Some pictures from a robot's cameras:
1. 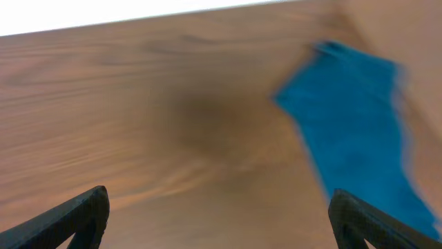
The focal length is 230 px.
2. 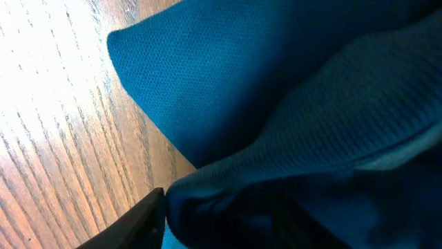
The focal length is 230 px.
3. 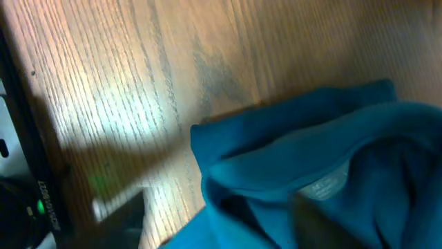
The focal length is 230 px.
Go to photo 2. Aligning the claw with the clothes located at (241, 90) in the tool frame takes 9 mm to the right and 46 mm up.
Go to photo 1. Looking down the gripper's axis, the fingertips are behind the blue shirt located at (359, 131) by 279 mm.
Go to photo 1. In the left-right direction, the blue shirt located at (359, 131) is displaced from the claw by 245 mm to the right.
